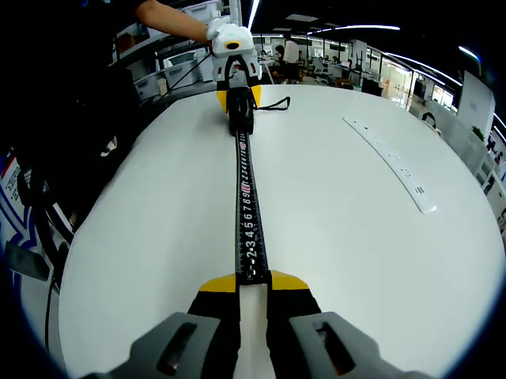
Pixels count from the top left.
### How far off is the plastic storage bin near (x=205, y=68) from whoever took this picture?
The camera is 103.9 cm from the plastic storage bin near (x=205, y=68).

